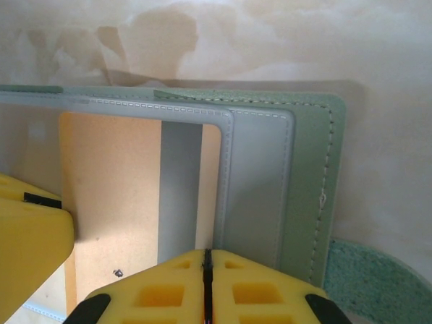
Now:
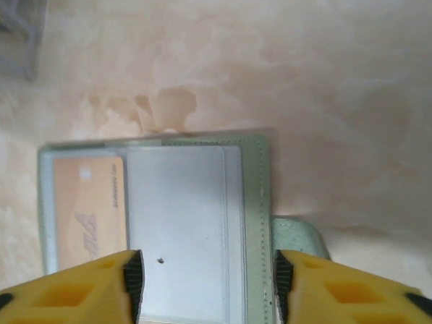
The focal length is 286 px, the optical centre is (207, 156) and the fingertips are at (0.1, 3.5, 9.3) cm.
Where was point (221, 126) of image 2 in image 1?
[240, 74]
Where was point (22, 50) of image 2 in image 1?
out of view
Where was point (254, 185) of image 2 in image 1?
[310, 184]
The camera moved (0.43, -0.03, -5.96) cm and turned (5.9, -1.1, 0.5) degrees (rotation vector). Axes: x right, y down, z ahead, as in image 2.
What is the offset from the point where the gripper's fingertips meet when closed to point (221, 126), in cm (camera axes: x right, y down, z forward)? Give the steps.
In image 1: (240, 74)
Lens distortion: small
Without the rotation = (240, 74) rotated by (-5.9, 1.1, -0.5) degrees = (244, 105)
Shift in x = 244 - 221 = 23 px
Pixels from centre = 244 - 207 = 37 px
Depth = (focal length × move right - pixels from centre × move ahead) / shift = (286 × 0.43 - 37 × (-5.96)) / 23 = (122.98 - (-220.52)) / 23 = 343.5 / 23 = 14.9 cm
Right of the camera = (x - centre x) × depth / focal length = (221 - 207) × 14.9 / 286 = 0.7 cm
Down from the camera = (y - centre y) × depth / focal length = (126 - 156) × 14.9 / 286 = -1.6 cm
From the fingertips = (right, down, depth) - fingertips = (0.7, -1.6, 14.9) - (0.1, 3.5, 9.3) = (0.6, -5.1, 5.6) cm
If I closed now, would that point be between the fingertips? no
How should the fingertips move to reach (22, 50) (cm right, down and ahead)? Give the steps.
In image 1: out of view, so can't triangulate
Estimated depth ≈ 20.3 cm
Right of the camera ≈ -13.4 cm
Down from the camera ≈ -7.6 cm
From the fingertips = (right, down, depth) - fingertips = (-13.4, -7.6, 20.3) - (0.1, 3.5, 9.3) = (-13.5, -11.1, 11.0) cm
If I closed now, would that point be between the fingertips? no
